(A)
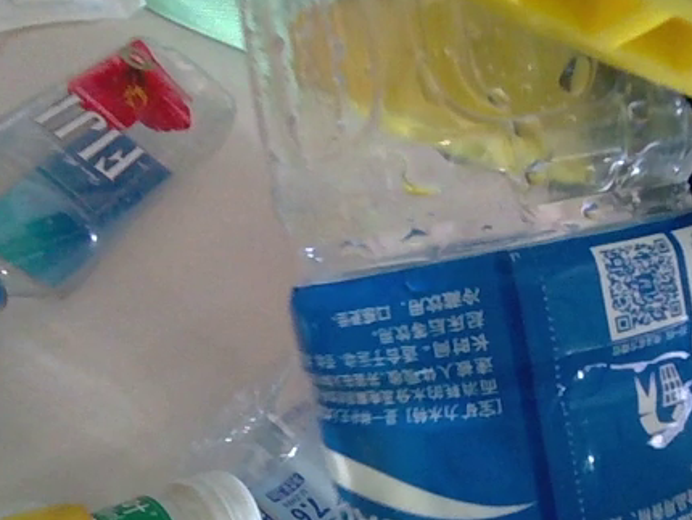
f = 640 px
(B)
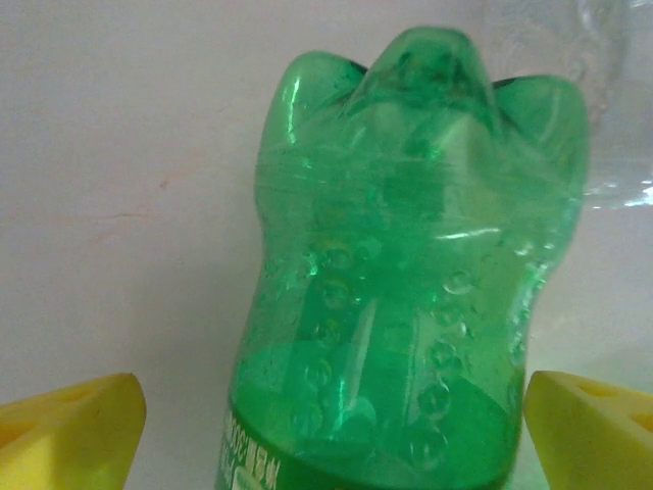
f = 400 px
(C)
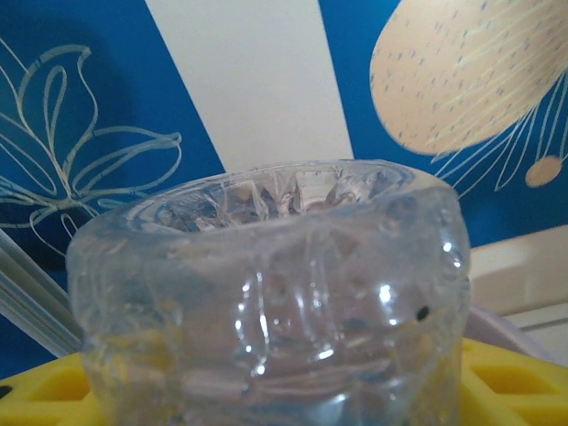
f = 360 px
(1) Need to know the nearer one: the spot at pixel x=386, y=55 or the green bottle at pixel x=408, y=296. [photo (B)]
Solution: The green bottle at pixel x=408, y=296 is closer.
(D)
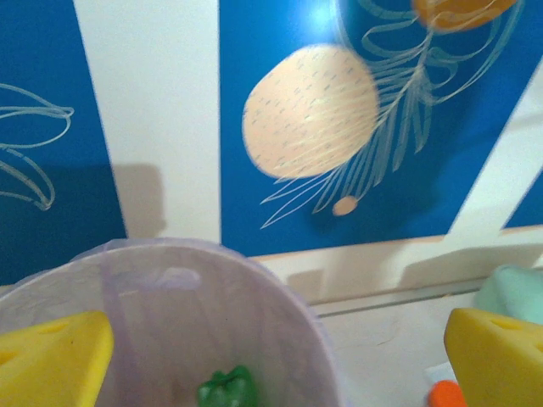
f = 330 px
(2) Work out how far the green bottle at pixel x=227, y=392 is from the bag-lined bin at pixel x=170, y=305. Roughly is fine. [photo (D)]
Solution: Looks like 0.11 m.
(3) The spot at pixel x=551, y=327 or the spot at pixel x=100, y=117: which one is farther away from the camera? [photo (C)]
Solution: My answer is the spot at pixel x=551, y=327.
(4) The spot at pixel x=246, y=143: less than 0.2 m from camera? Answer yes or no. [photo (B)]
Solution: yes
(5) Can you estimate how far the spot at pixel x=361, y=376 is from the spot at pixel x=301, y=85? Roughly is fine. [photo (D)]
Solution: About 0.44 m.
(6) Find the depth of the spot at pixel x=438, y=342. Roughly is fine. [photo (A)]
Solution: The spot at pixel x=438, y=342 sits about 0.08 m away.
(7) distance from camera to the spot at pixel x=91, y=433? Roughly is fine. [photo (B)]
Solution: Approximately 0.08 m.
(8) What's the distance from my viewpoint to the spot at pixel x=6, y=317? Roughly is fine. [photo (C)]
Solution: 0.39 m or so.
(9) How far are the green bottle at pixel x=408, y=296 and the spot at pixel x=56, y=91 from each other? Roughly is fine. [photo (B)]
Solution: They're about 0.10 m apart.
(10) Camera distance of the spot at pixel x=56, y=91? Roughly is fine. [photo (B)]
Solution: Roughly 0.10 m.
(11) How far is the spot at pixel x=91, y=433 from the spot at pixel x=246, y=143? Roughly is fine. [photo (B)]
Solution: Estimated: 0.08 m.
